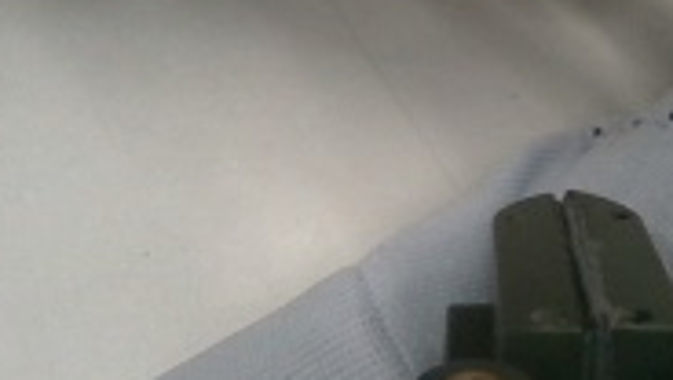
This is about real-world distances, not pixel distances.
Prompt: What distance separates pixel (x=360, y=356) from pixel (x=246, y=316)?
Response: Estimated: 48 mm.

Prompt: depth of pixel (x=34, y=180) relative to pixel (x=360, y=356), how much more
Response: By about 69 mm.

Prompt: Need to know the nearer one: pixel (x=82, y=31) or pixel (x=213, y=199).
Response: Pixel (x=213, y=199) is the nearer one.

